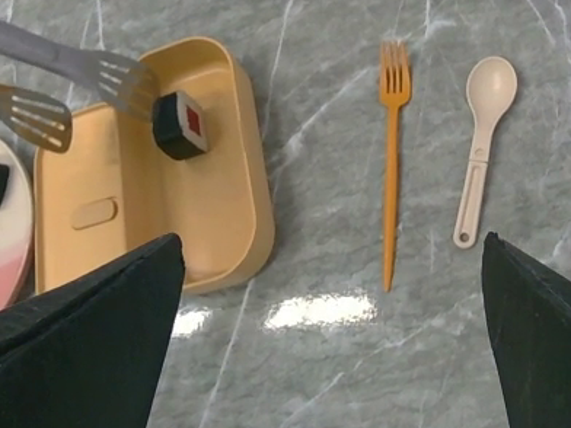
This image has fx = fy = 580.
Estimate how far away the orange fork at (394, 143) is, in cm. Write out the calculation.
Real size ≈ 16.3 cm
Edges: (394, 42), (394, 262)
Size in pixels = 262 - 42 = 220 px
Depth = focal length × real size / size in pixels = 580 × 16.3 / 220 = 43.0 cm
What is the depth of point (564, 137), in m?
0.382
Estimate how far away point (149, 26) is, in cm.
50.7
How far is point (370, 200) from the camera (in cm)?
40.7
